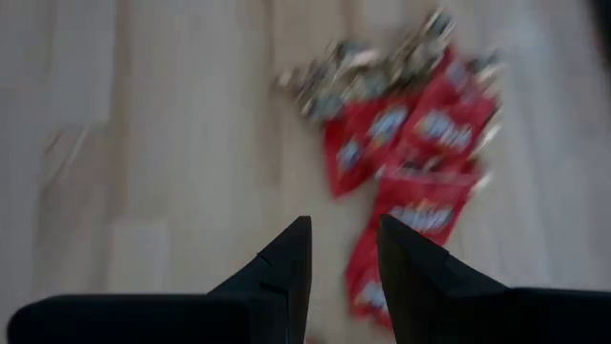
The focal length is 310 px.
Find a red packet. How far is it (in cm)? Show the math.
Location: (348, 170)
Edge pixels: (328, 122), (354, 188)
Apparent size = √((354 - 328)² + (188 - 122)²) = 71 px
Real size ≈ 6.0 cm
Distance from the camera = focal length × real size / apparent size = 310 × 6.0 / 71 = 26.2 cm
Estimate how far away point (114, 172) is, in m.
0.246
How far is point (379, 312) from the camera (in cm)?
24.7
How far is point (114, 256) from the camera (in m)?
0.235
